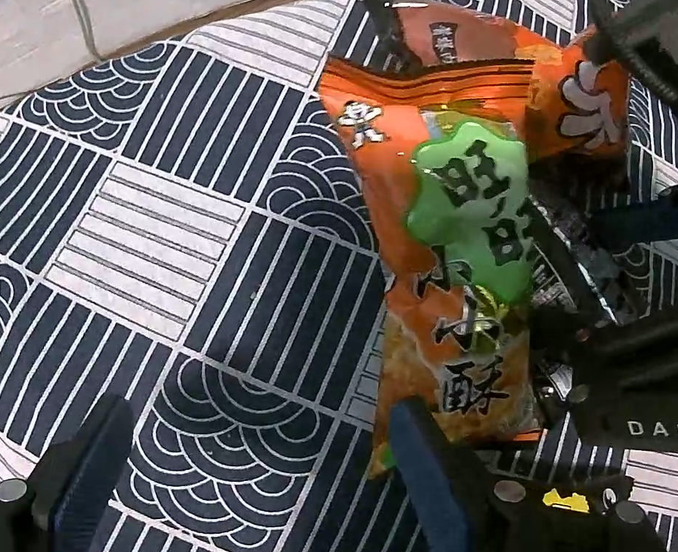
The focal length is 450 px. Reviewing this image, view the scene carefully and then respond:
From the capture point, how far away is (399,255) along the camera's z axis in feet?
0.500

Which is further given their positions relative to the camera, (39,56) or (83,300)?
(39,56)

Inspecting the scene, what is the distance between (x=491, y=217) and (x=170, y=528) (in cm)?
16.8

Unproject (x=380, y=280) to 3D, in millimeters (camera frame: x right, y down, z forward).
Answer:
(19, 2, 207)

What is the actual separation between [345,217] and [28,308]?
15.6 centimetres

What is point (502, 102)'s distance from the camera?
144 mm

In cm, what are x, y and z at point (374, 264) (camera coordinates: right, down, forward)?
(1.7, -0.5, 20.9)

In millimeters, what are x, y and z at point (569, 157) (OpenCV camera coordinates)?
(110, -54, 185)

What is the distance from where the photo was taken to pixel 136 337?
0.585 ft

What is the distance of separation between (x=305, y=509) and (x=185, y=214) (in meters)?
0.143

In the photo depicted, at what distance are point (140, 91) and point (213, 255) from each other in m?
0.101

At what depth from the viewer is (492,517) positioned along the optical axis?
0.074 meters

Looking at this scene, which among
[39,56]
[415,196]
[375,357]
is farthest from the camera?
[39,56]

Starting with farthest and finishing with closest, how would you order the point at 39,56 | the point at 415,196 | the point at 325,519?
the point at 39,56
the point at 325,519
the point at 415,196

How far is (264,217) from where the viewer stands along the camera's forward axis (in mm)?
207

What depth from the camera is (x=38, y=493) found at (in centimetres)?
6.3

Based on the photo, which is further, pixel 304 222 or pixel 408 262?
pixel 304 222

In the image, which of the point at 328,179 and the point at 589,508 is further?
the point at 328,179

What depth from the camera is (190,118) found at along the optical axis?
0.691ft

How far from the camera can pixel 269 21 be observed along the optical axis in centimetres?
22.5

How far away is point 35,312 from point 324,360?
5.24 inches

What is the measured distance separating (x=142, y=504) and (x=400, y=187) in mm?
157

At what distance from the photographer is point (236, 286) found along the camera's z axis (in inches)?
7.67
